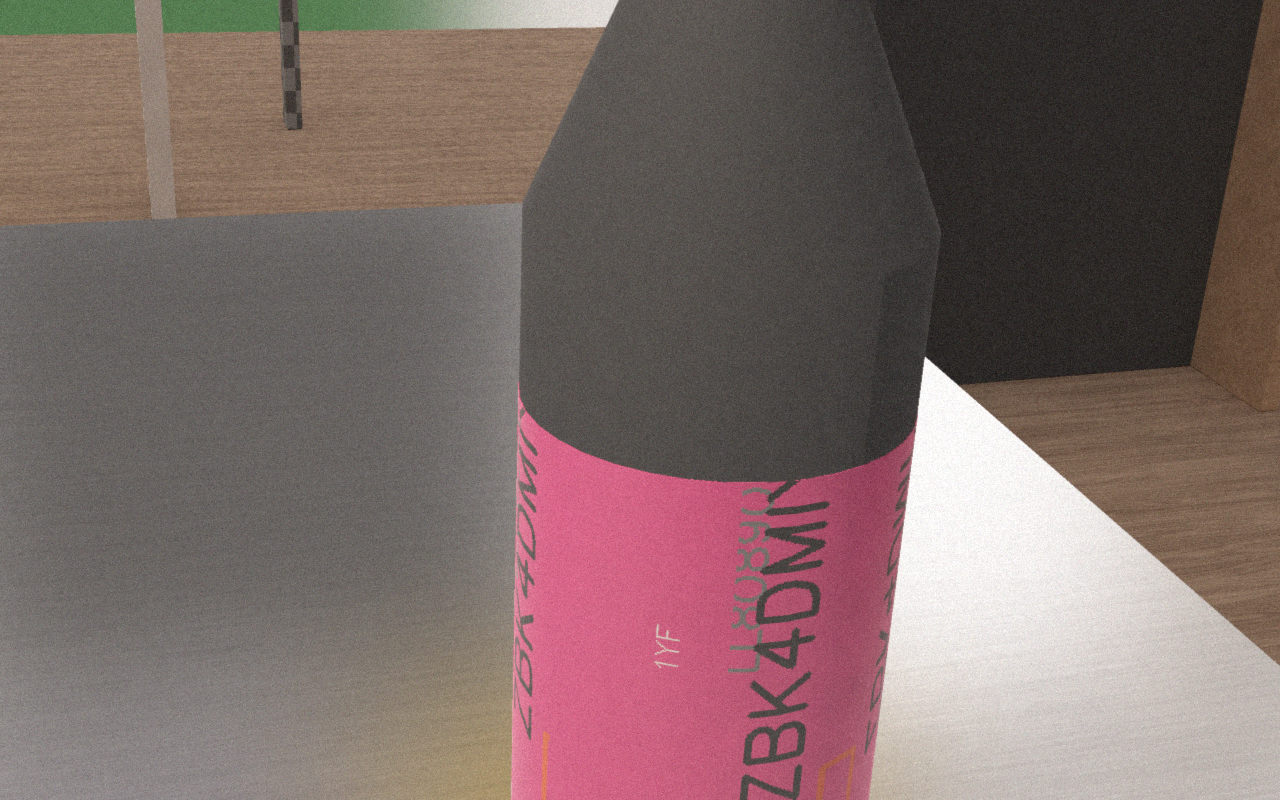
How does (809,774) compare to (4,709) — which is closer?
(809,774)

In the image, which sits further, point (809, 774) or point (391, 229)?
point (391, 229)

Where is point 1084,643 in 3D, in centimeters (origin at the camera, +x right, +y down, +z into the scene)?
(14.1, 7.7, 51.8)

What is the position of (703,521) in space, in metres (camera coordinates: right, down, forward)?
(0.011, 0.021, 0.281)

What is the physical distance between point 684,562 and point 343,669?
228mm

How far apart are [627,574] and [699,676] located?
0.077 ft

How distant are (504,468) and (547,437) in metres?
0.320

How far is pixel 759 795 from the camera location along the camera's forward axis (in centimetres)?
30.7

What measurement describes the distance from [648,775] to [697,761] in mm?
10

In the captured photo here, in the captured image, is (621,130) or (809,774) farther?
(809,774)

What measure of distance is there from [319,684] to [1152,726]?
244 mm

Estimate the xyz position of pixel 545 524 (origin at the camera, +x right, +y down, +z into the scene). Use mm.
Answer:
(-17, 23, 300)

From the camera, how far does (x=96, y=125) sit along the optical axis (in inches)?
144.88

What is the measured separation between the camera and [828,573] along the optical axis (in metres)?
0.292

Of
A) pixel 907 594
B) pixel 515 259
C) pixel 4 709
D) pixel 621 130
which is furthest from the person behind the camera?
pixel 515 259

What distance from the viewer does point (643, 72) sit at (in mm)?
269

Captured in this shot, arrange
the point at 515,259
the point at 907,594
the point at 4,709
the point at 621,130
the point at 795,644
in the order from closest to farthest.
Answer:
the point at 621,130 < the point at 795,644 < the point at 4,709 < the point at 907,594 < the point at 515,259

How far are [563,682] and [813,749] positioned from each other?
4.9cm

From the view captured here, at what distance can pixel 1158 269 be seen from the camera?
2570 mm

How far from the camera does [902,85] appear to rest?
2311mm

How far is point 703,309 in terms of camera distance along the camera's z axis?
26.6 cm

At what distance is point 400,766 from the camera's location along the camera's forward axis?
17.50 inches

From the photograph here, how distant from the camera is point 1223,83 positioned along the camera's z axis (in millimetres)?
2465
